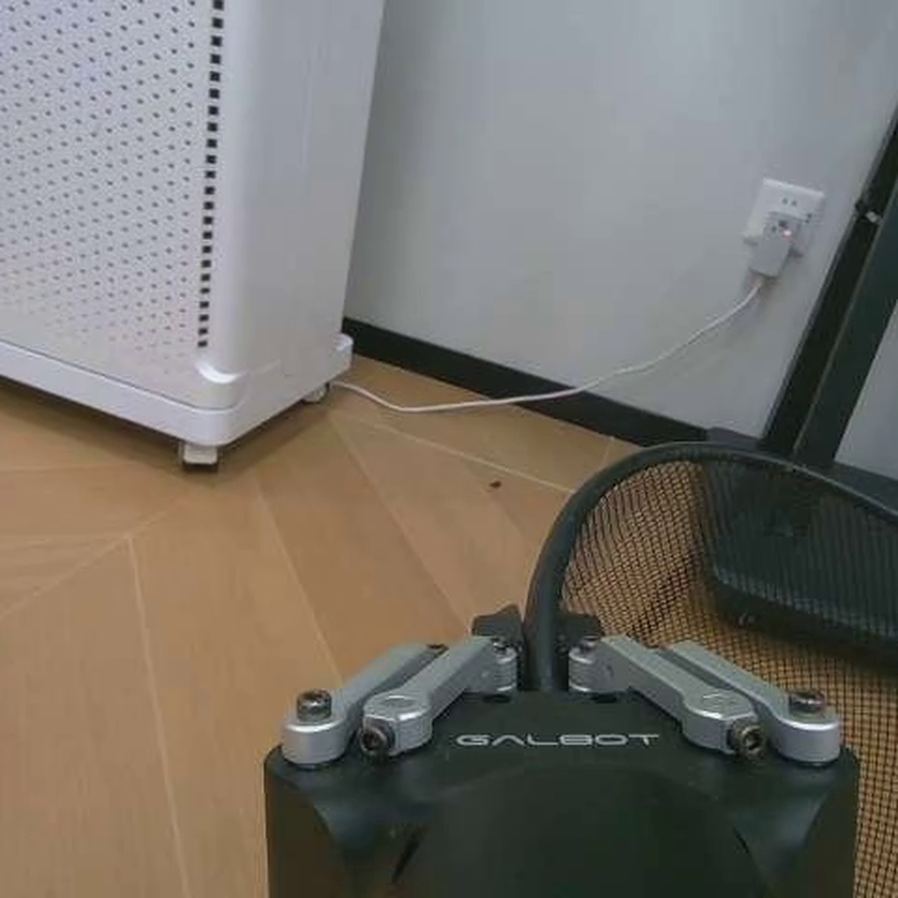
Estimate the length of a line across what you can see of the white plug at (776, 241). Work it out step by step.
True size ≈ 8.5 cm
Opposite edges: (763, 273), (788, 213)
Apparent size = √((788 − 763)² + (273 − 213)²) = 65 px
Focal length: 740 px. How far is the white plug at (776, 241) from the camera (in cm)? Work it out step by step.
Distance = focal length × true size / apparent size = 740 × 8.5 / 65 = 96.8 cm
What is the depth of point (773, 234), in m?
1.00
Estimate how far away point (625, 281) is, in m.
1.12
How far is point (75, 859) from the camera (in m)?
0.45
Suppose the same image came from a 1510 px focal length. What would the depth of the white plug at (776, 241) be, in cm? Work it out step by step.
Distance = focal length × true size / apparent size = 1510 × 8.5 / 65 = 197.5 cm
